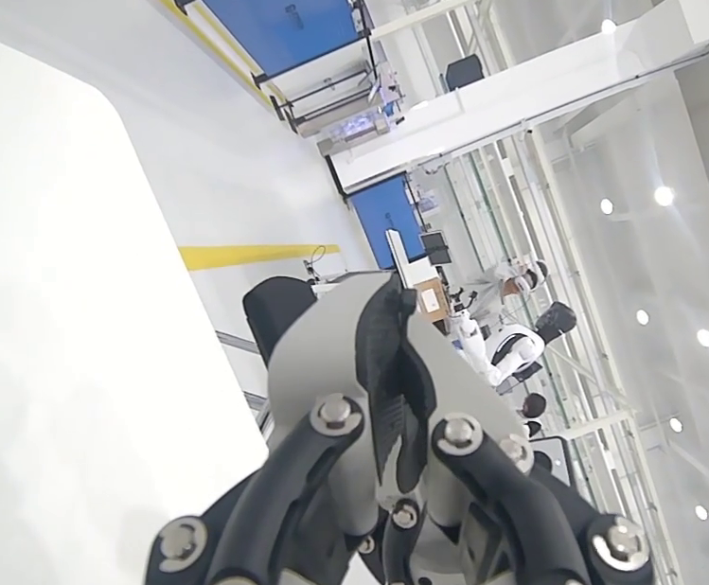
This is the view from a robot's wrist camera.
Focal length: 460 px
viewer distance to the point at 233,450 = 17 inches
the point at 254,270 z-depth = 102 inches
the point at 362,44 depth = 160 inches
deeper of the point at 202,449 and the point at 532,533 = The point at 202,449
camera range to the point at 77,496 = 10 inches
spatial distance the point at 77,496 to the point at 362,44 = 175 inches
